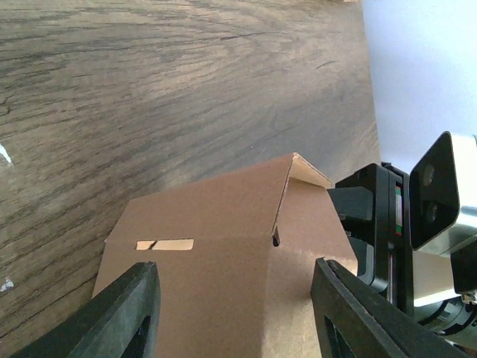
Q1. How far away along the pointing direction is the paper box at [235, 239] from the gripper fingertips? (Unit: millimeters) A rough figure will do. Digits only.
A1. 18

